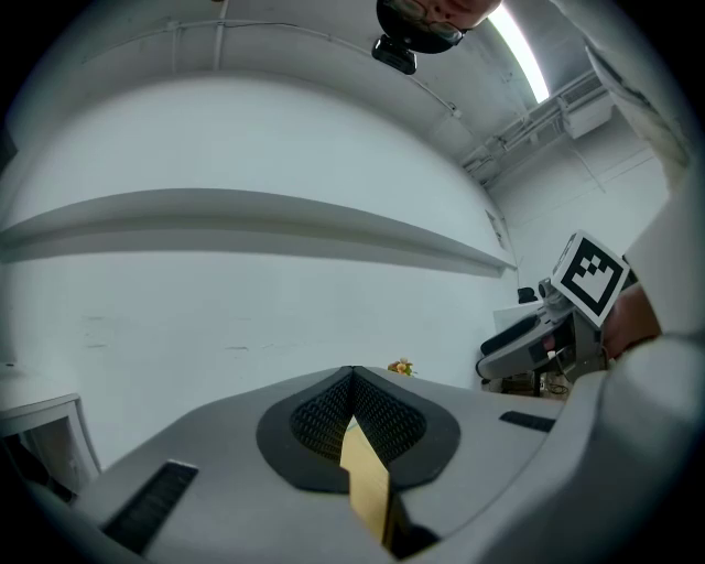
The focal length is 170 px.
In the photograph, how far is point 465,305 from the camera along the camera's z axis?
3.810ft

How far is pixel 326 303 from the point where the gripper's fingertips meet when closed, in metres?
0.55

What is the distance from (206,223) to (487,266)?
2.46m

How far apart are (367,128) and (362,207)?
94.3 cm

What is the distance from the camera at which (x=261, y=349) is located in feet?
1.63

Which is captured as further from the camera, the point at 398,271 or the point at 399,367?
the point at 398,271

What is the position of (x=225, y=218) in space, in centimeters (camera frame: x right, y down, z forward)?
(-50.7, -25.2, 54.1)

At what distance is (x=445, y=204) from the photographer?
1203mm

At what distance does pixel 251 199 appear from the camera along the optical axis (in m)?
0.52

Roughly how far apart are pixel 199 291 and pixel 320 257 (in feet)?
1.55

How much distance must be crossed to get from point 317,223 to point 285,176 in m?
0.24

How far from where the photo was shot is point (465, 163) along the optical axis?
2211 millimetres

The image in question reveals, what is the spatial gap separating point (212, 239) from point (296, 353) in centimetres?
52.8

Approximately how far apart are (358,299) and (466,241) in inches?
42.76

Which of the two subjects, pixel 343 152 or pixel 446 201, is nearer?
pixel 343 152

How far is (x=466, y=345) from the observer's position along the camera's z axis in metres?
1.04

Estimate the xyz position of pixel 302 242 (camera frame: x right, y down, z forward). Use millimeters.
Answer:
(-213, -165, 671)

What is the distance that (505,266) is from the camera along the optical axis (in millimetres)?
1910

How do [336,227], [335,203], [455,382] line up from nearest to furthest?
[335,203] < [336,227] < [455,382]

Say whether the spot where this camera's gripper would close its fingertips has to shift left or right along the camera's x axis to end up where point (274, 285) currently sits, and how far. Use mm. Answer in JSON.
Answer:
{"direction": "left", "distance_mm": 294}

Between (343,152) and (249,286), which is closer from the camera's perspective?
(249,286)

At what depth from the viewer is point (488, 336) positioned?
49.44 inches

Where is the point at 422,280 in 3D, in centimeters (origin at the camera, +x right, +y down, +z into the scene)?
(42.4, -1.1, 97.4)

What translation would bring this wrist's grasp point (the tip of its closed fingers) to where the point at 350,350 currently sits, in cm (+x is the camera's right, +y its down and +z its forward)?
(-1.7, 22.4, 53.0)

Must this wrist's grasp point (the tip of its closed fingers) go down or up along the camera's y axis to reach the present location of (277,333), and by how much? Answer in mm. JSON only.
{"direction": "down", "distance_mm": 125}

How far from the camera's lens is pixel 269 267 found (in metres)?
0.58

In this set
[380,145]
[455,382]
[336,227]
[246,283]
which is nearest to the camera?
[246,283]
